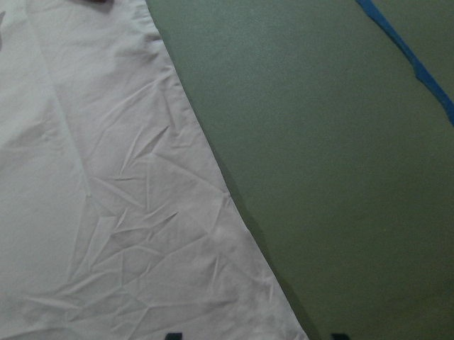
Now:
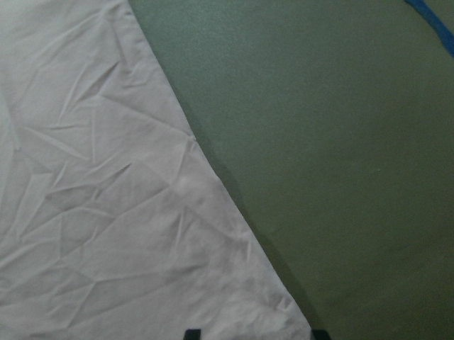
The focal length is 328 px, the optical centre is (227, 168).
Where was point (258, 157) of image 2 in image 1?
[281, 213]
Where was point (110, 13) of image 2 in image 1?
[162, 83]
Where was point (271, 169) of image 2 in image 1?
[292, 224]
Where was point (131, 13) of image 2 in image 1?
[179, 83]
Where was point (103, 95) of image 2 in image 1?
[155, 153]
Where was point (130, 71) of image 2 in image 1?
[177, 134]
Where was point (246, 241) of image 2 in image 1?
[269, 285]
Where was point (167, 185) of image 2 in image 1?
[206, 233]
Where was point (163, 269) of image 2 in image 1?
[202, 301]
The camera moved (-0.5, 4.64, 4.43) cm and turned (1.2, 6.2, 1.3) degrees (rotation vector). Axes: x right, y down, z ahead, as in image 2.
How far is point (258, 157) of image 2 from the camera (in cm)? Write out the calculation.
In image 1: (281, 213)
Lens distortion: small
Without the rotation = (281, 213) rotated by (-1.2, -6.2, -1.3) degrees = (246, 219)
Shift in y = 219 − 157 = 62 px
Pixels from centre = 219 − 168 = 51 px
Depth = (focal length × move down − pixels from centre × move ahead) ÷ shift = (328 × 4.64 − 51 × 4.43) ÷ 62 = (1521.92 − 225.93) ÷ 62 = 1295.99 ÷ 62 = 20.9 cm
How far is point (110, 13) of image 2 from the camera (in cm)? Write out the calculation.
In image 1: (162, 83)
Lens distortion: small
Without the rotation = (162, 83) rotated by (-1.2, -6.2, -1.3) degrees = (123, 90)
Shift in y = 90 − 13 = 77 px
Pixels from centre = 90 − 168 = -78 px
Depth = (focal length × move down − pixels from centre × move ahead) ÷ shift = (328 × 4.64 − (-78) × 4.43) ÷ 77 = (1521.92 − (-345.54)) ÷ 77 = 1867.46 ÷ 77 = 24.3 cm
